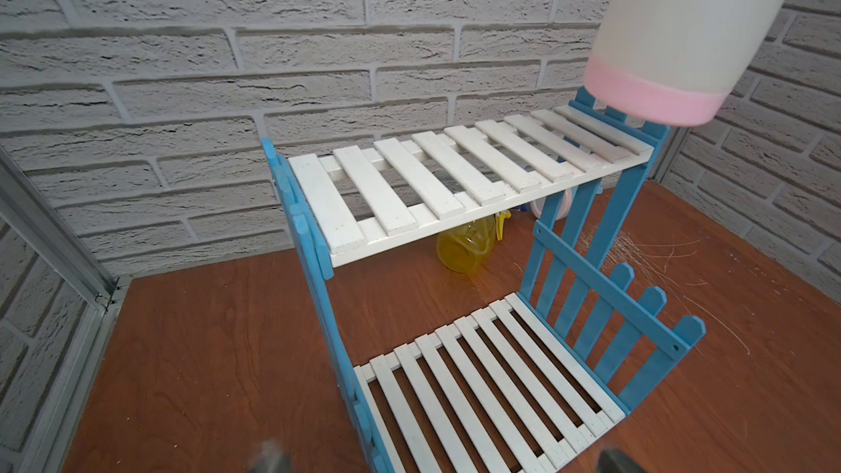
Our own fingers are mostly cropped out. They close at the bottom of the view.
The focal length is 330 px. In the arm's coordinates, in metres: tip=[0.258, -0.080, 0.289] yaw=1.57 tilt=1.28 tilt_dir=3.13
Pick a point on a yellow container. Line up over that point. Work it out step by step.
Yellow container: at (465, 243)
Going straight down, the gripper lands: below the picture
Gap right in the picture ≈ 0.039 m
Gap up in the picture ≈ 0.379 m
Picture right, in the arm's axes = (cos(yaw), sin(yaw)) = (cos(1.57), sin(1.57)) = (0.001, 1.000)
Picture up, in the arm's axes = (-sin(yaw), cos(yaw)) = (-1.000, 0.001)
Move = gap right × picture right + gap up × picture up = 0.039 × (0.001, 1.000) + 0.379 × (-1.000, 0.001) = (-0.379, 0.039) m
Target = tip + move = (0.258, -0.080) + (-0.379, 0.039) = (-0.121, -0.041) m
Distance to move = √((-0.379)² + 0.039²) = 0.381 m
Lined up to begin with (within 0.02 m)? 0.381 ≥ 0.02, so no
